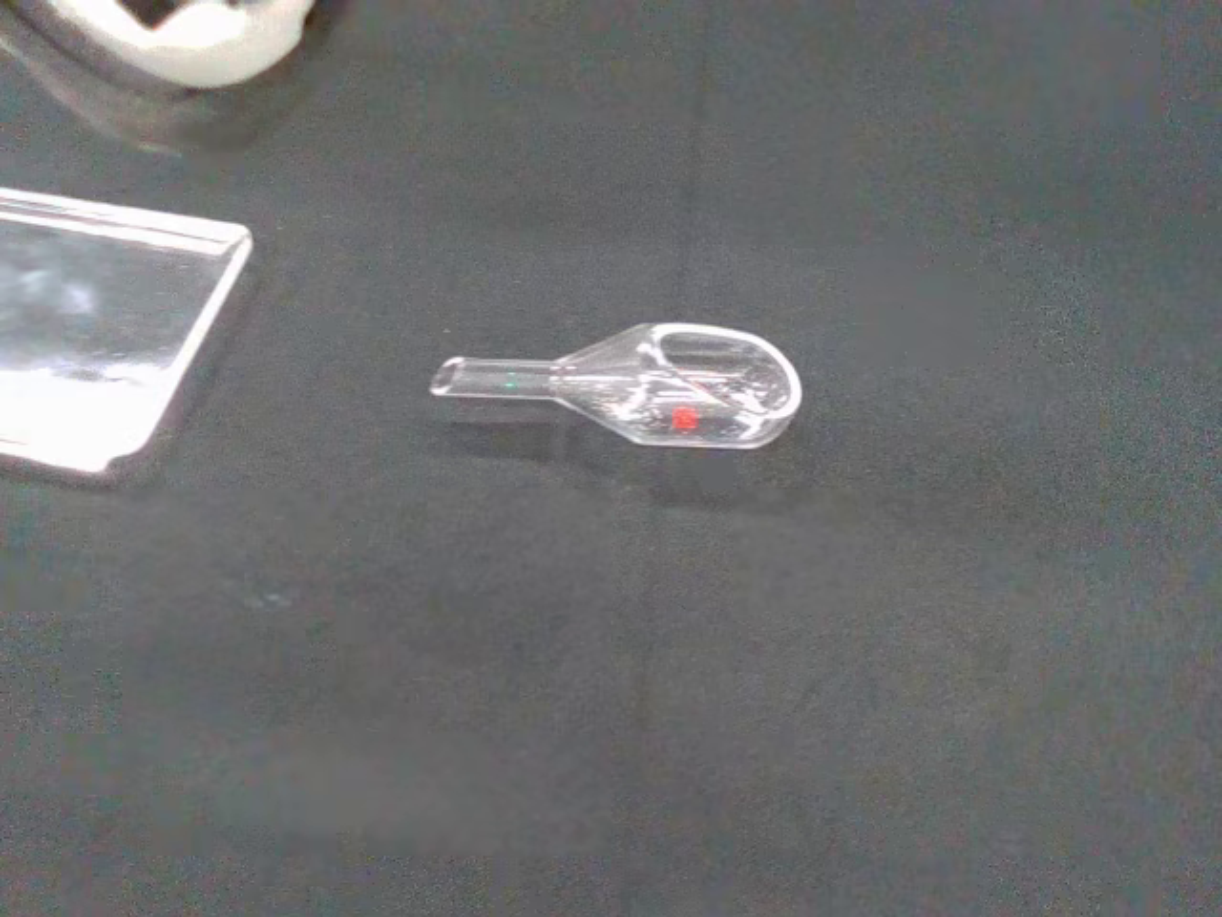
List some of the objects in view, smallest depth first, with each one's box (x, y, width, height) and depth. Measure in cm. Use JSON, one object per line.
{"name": "clear glass weighing funnel", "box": [432, 323, 370, 126], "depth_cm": 34.4}
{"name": "clear plastic tray", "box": [0, 189, 252, 285], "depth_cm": 36.2}

